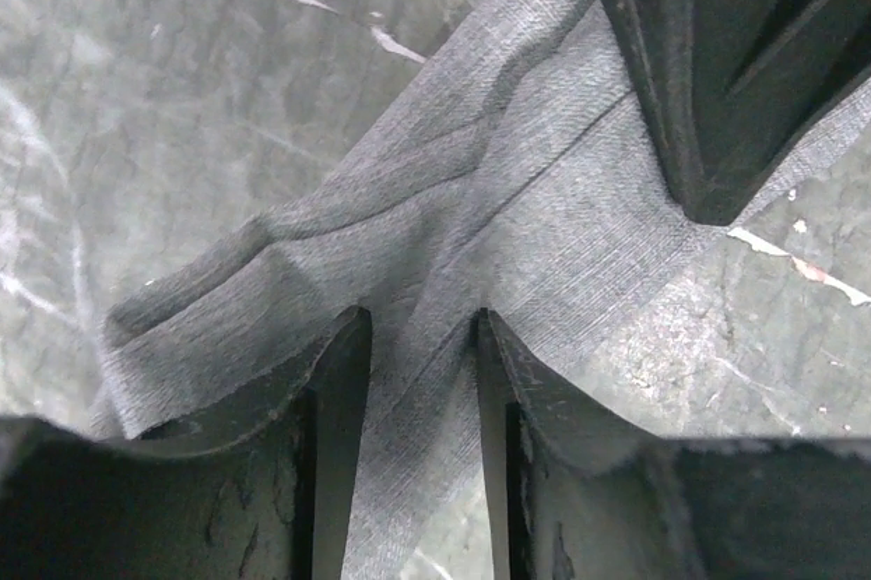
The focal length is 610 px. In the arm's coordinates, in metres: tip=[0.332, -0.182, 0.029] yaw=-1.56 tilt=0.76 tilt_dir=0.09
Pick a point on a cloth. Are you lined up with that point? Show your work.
Cloth: at (494, 206)
Spot straight below the gripper: (422, 316)
Error right in the image: about 0.017 m
Error up in the image: about 0.028 m
Image right, in the arm's axes = (cos(yaw), sin(yaw)) = (cos(-1.56), sin(-1.56)) = (0.011, -1.000)
Image up, in the arm's axes = (-sin(yaw), cos(yaw)) = (1.000, 0.011)
Move = error right * image right + error up * image up = 0.017 * (0.011, -1.000) + 0.028 * (1.000, 0.011) = (0.028, -0.017) m
Goal = tip + move = (0.332, -0.182) + (0.028, -0.017) = (0.360, -0.199) m
Distance to move = sqrt(0.028^2 + (-0.017)^2) = 0.033 m
Lined up (within 0.02 m)? 0.033 >= 0.02, so no
